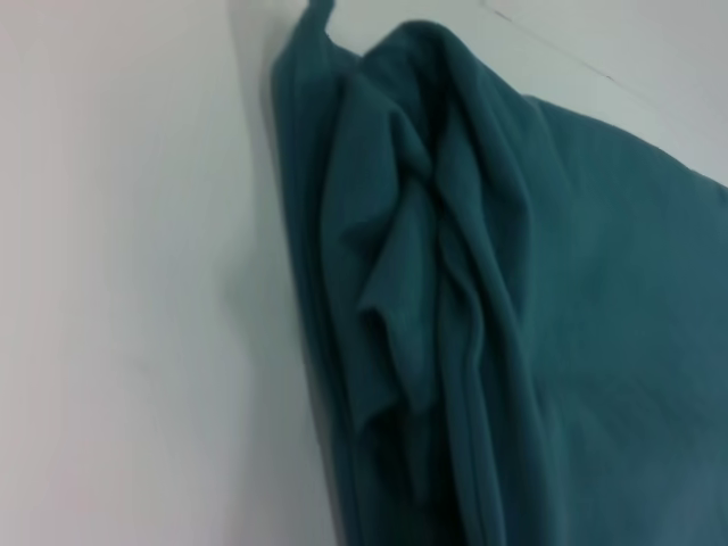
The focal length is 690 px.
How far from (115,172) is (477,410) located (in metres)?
0.12

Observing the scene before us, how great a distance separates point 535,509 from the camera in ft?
0.66

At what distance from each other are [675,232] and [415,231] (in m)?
0.27

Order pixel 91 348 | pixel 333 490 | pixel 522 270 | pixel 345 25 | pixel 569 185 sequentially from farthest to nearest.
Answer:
pixel 569 185 > pixel 345 25 > pixel 522 270 > pixel 333 490 > pixel 91 348

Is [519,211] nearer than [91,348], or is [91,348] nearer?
[91,348]

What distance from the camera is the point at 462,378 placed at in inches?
7.99

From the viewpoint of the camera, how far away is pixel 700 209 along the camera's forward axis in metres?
0.47

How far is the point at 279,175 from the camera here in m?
0.24

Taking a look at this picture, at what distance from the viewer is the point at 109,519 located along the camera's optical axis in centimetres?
15.6

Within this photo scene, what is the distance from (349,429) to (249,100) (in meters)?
0.12

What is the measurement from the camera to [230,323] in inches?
7.79

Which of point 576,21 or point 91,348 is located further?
point 576,21

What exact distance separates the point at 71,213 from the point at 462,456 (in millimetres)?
124

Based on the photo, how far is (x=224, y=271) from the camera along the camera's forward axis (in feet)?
0.67

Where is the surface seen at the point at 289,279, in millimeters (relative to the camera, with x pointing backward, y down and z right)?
(-220, 1, -21)

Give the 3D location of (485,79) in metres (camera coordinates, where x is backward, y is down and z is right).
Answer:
(-0.262, -0.075, 0.048)

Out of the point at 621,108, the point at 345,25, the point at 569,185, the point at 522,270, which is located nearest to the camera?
the point at 522,270

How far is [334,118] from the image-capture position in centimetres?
24.7

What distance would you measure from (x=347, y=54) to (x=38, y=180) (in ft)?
0.47

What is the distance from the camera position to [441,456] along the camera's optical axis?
0.20m

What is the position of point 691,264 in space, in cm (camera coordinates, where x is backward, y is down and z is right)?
(-42.2, -0.8, 20.2)

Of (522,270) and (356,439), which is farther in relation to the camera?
(522,270)

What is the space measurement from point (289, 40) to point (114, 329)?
0.440 feet
